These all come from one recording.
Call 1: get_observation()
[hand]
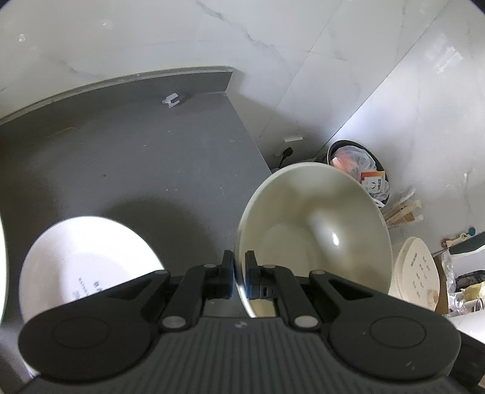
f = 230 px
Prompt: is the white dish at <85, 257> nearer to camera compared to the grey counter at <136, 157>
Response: yes

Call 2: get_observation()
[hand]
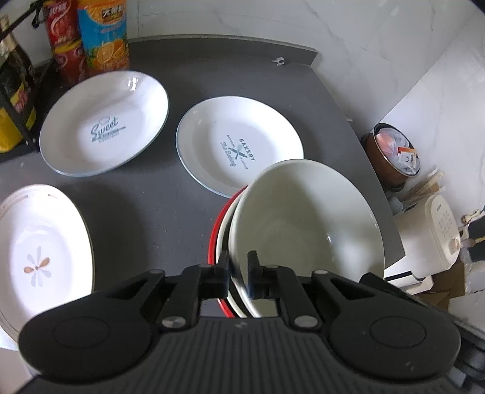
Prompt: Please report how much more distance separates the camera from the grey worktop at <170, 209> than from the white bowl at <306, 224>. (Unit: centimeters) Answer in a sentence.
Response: The grey worktop at <170, 209> sits 5.2 cm further back.

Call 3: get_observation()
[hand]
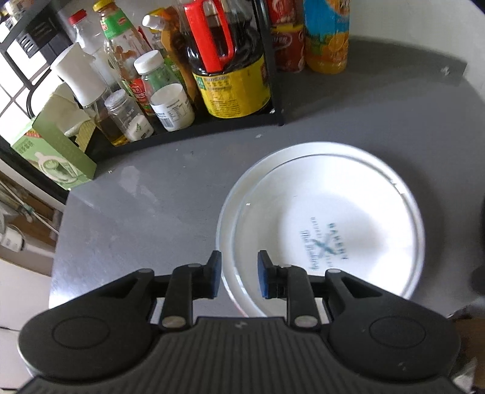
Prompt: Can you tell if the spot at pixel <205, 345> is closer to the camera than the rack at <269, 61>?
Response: yes

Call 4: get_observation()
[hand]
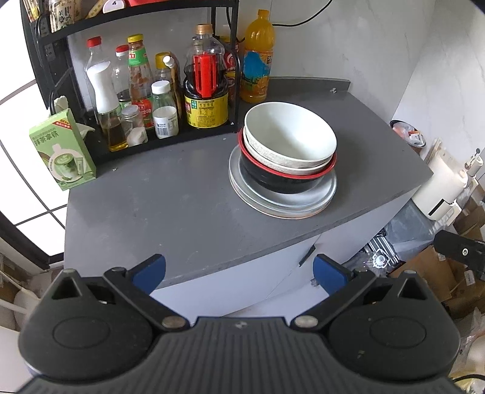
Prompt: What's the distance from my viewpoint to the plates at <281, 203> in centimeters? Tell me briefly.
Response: 35.7 cm.

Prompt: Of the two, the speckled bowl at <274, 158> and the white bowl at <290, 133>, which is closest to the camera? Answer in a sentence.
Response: The closer one is the speckled bowl.

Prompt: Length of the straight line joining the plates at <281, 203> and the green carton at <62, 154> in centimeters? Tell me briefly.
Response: Around 41.9 cm.

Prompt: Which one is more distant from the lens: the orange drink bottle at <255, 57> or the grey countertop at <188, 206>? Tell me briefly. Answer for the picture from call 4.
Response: The orange drink bottle, I'd say.

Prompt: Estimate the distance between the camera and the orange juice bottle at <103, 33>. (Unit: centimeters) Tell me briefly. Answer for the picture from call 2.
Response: 22.0 cm, roughly.

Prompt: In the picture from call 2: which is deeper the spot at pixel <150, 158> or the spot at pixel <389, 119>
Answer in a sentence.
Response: The more distant is the spot at pixel <389, 119>.

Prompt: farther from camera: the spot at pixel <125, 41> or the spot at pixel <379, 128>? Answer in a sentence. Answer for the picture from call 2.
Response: The spot at pixel <379, 128> lies farther out.

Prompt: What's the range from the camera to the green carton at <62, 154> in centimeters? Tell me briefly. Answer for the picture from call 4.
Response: 32.8 cm.

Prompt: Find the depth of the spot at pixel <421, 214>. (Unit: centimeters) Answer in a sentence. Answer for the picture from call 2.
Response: It's 42.3 cm away.

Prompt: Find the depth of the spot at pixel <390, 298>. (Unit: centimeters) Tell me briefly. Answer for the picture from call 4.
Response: Approximately 6.3 cm.

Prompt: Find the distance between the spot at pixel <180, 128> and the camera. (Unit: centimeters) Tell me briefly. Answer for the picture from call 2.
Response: Depth: 27.3 cm.

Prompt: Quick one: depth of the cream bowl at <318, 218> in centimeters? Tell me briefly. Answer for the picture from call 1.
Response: Around 20.8 cm.

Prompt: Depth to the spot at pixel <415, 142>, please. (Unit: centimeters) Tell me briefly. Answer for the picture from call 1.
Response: 52.6 cm.

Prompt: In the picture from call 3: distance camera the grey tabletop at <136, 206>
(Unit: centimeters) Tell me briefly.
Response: Looks like 30.0 cm.

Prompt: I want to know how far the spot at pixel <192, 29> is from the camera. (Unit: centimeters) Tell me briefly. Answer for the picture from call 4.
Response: 45.1 cm or so.

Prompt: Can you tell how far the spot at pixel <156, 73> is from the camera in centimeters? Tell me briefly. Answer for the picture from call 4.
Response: 41.5 cm from the camera.

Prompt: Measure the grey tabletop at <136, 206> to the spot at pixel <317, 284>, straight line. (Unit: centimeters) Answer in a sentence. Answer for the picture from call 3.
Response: They're about 27.7 cm apart.

